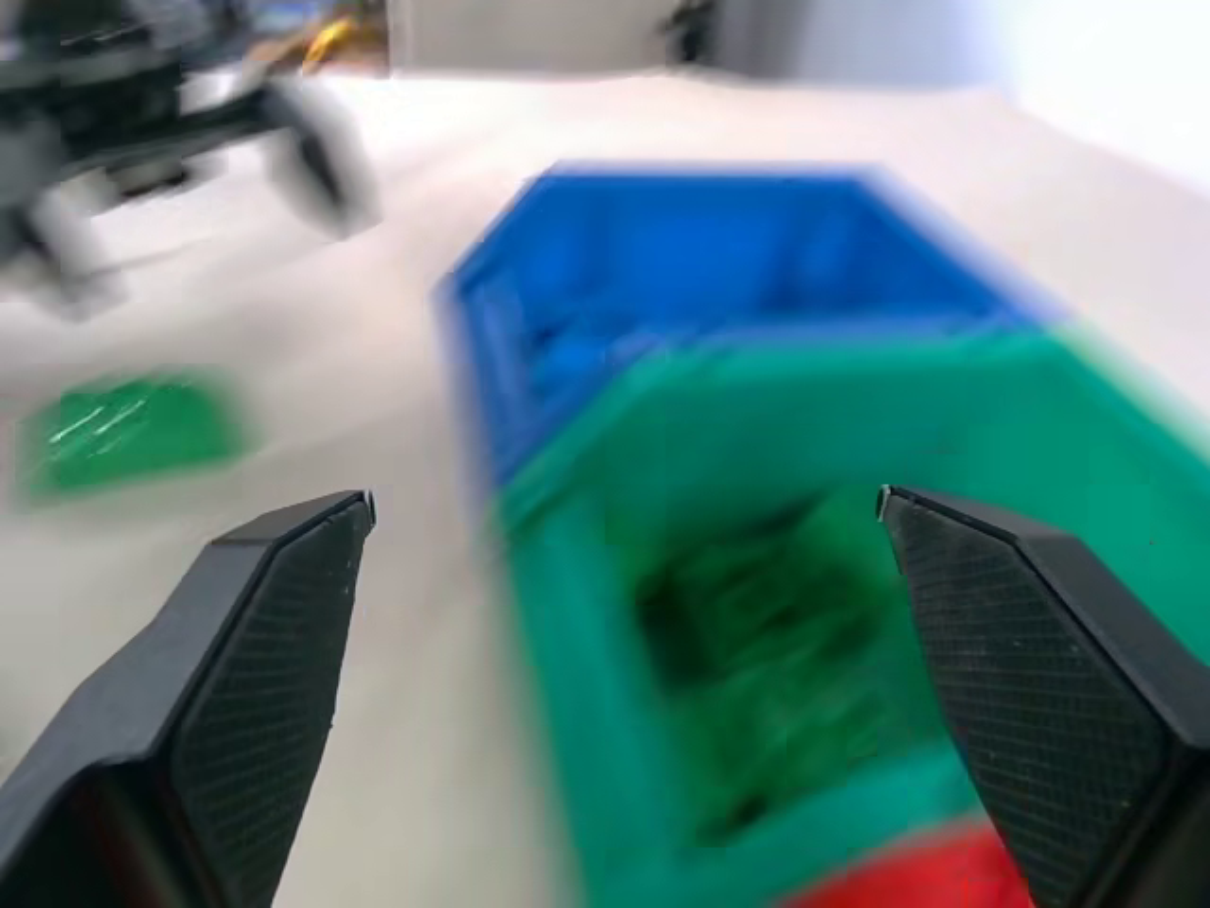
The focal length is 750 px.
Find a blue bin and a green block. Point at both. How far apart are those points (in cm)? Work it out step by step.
Blue bin: pixel (611, 265), depth ≈ 29.7 cm
Green block: pixel (140, 426), depth ≈ 24.3 cm
Offset in the image plane ≈ 16.9 cm
Depth offset = 29.7 - 24.3 = 5.4 cm
Distance = √(offset in the image plane² + depth offset²) = √(16.9² + 5.4²) = 17.7 cm
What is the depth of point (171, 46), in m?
0.227
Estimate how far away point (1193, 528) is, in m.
0.184
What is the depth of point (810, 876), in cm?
11.4
